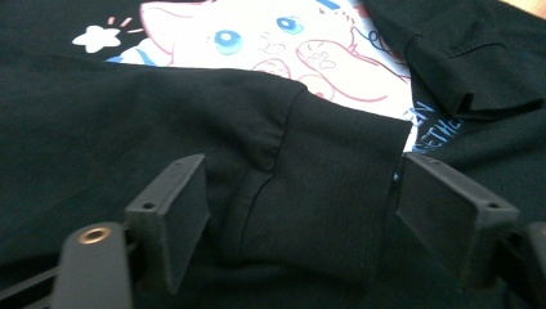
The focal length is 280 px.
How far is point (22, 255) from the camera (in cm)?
8.7
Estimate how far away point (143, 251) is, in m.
0.065
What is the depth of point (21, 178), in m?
0.107
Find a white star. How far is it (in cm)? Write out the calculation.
Pixel: (97, 39)
Opposite edges: (75, 39), (117, 39)
Size in the image = 117 - 75 = 42 px
Physical size ~ 2.6 cm
Depth = focal length * physical size / size in the image = 280 * 2.6 / 42 = 17.3 cm
